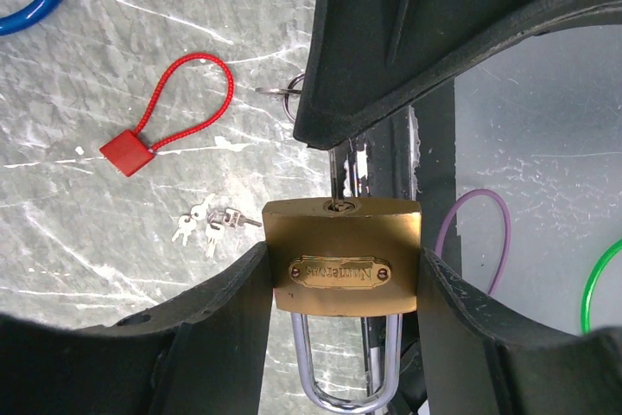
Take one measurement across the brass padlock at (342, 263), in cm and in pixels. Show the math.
Physical size ~ 4.5 cm
Endpoints: (342, 201), (342, 316)
Size in the image = 316 - 201 = 115 px
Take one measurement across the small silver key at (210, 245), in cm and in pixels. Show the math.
Physical size ~ 4.1 cm
Endpoints: (208, 258), (216, 222)
Size in the image = sqrt((216 - 208)**2 + (258 - 222)**2) = 37 px
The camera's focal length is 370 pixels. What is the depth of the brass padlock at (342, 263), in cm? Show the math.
Depth = focal length * physical size / size in the image = 370 * 4.5 / 115 = 14.5 cm
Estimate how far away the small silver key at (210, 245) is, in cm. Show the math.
Depth = focal length * physical size / size in the image = 370 * 4.1 / 37 = 41.0 cm
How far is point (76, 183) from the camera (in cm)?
35.1
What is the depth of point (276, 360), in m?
0.449
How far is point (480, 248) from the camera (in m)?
0.480
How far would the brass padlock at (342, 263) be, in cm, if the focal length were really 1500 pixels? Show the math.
Depth = focal length * physical size / size in the image = 1500 * 4.5 / 115 = 58.7 cm
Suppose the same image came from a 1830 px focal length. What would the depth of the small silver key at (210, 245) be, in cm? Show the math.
Depth = focal length * physical size / size in the image = 1830 * 4.1 / 37 = 202.8 cm
